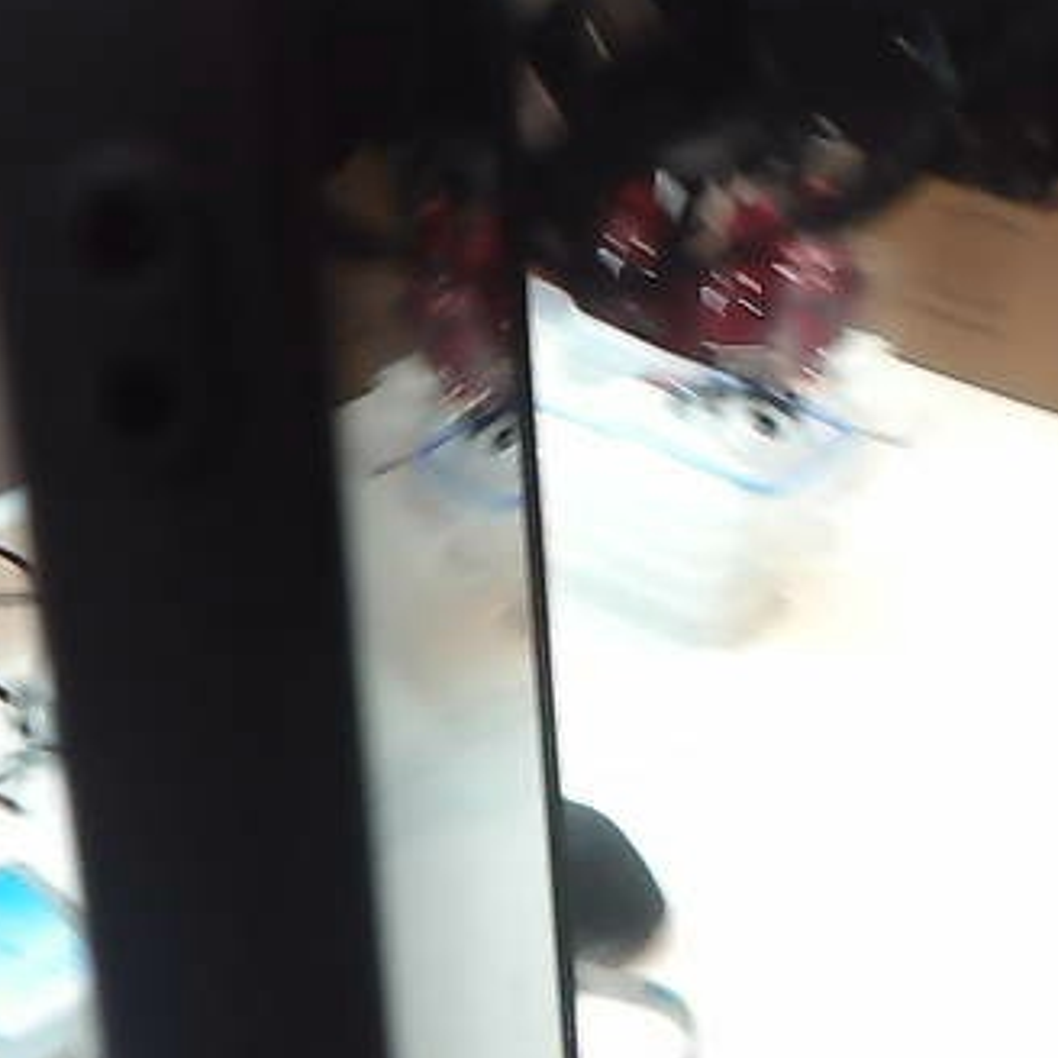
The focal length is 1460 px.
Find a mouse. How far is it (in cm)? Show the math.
Pixel: (611, 891)
Edges: (611, 822), (618, 963)
Size in the image = √((618 − 611)² + (963 − 822)²) = 141 px
Real size ≈ 6.5 cm
Distance = focal length × real size ÷ size in the image = 1460 × 6.5 ÷ 141 = 67.3 cm
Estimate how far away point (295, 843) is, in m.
0.071
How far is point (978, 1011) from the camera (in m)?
0.647
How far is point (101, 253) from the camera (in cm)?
6.5
